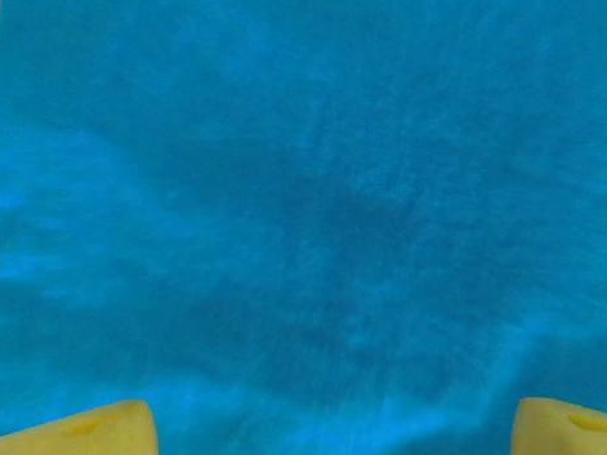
distance camera the spot at (246, 65)
Measure in millimeters. Return JSON. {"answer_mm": 110}
Where along the depth axis is the spot at (522, 242), counting from the camera? Measure in millimeters. Return JSON. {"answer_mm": 107}
What is the distance between the camera and the spot at (563, 87)? Measure in millimeters. Return JSON. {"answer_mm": 101}
How far is the spot at (481, 76) from me, looking through this camera? Measure in millimeters. Return JSON. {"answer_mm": 103}
What is the distance between the camera and the spot at (224, 272)? Measure in millimeters. Return JSON. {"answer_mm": 117}
